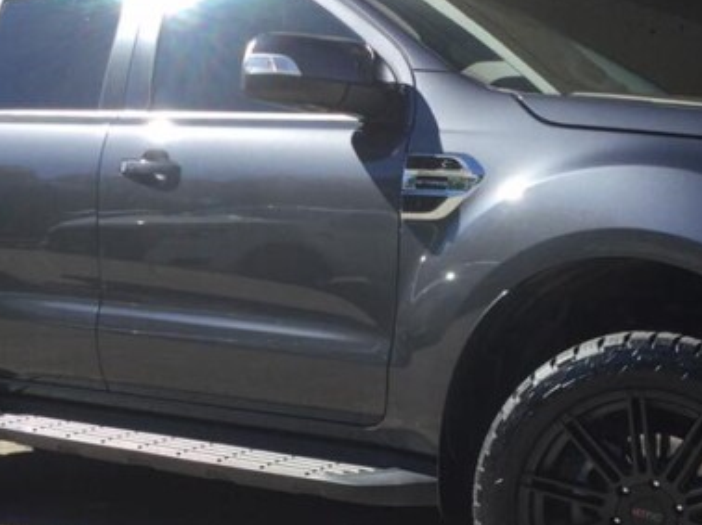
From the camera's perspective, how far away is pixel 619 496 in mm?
2952

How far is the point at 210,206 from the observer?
12.1ft

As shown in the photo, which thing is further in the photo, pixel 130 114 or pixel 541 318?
pixel 130 114

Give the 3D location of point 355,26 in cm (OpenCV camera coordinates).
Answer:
(2, -68, 362)

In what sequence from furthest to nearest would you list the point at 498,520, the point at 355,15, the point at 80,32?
the point at 80,32 > the point at 355,15 > the point at 498,520

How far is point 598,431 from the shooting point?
3.00 metres

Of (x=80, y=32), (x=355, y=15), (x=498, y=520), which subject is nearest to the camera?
(x=498, y=520)

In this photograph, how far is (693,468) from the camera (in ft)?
9.41

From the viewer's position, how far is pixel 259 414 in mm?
3679

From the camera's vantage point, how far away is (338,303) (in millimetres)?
3417

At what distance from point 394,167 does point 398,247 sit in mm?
218

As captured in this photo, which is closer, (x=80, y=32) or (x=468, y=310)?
(x=468, y=310)

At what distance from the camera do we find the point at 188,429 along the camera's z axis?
3861 millimetres

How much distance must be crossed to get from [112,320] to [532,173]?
156 cm

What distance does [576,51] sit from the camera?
13.7 ft

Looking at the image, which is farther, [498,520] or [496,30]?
[496,30]

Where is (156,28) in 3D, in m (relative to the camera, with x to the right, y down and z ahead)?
(-0.63, -0.76, 4.11)

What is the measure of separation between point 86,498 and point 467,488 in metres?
2.30

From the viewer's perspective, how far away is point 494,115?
322 centimetres

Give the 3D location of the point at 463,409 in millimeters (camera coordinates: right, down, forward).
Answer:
(305, 398, 3285)

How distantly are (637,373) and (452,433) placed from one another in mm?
597

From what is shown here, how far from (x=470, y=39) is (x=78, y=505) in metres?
2.56

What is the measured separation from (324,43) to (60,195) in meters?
1.26
